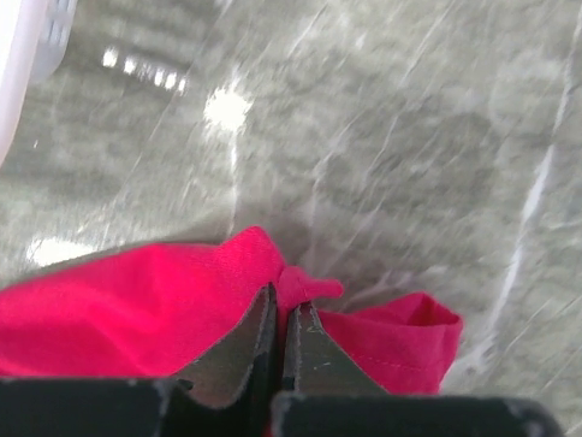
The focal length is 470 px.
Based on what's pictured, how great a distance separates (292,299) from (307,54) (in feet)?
0.323

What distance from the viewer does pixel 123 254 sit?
0.193 meters

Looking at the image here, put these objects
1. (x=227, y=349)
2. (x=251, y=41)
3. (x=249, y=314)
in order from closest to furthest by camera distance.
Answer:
(x=227, y=349)
(x=249, y=314)
(x=251, y=41)

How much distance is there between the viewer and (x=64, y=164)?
18.7 cm

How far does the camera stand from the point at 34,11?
8.0 centimetres

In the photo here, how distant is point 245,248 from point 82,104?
0.273ft

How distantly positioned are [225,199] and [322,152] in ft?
0.142

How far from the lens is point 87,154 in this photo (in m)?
0.187

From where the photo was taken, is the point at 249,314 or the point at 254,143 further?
the point at 254,143

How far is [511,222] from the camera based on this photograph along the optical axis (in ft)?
0.642

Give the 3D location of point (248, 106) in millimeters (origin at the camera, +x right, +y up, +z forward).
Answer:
(-16, 43, 185)

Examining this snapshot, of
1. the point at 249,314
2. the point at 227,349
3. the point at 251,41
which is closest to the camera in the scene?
the point at 227,349

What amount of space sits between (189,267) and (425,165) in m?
0.103

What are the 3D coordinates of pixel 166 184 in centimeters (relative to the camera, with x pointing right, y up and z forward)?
(-4.9, 1.3, 19.0)

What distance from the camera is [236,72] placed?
0.599ft

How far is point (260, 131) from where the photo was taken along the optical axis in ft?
0.613

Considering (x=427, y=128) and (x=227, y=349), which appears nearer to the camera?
(x=227, y=349)

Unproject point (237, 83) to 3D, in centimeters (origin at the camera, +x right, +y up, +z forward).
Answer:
(-2.0, 5.1, 18.3)

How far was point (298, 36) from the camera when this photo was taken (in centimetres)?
18.1

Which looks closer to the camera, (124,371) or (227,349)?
(227,349)

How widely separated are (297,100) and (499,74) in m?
0.080

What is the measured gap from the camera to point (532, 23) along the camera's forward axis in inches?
7.15

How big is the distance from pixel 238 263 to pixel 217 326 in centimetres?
2.7
